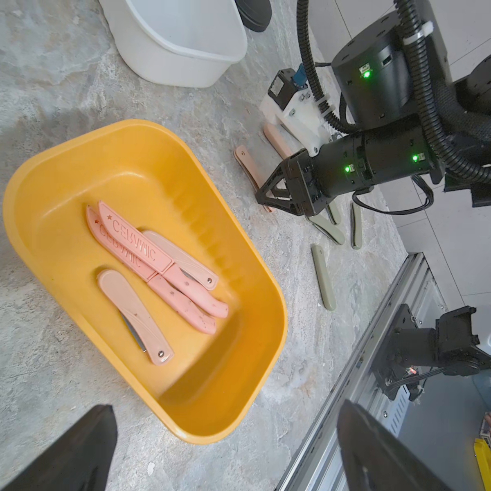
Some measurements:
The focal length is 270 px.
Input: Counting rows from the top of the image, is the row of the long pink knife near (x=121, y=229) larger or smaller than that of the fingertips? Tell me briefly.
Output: The row number is smaller for the long pink knife near (x=121, y=229).
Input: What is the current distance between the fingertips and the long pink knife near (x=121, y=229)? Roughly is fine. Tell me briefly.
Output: 20 centimeters from the fingertips.
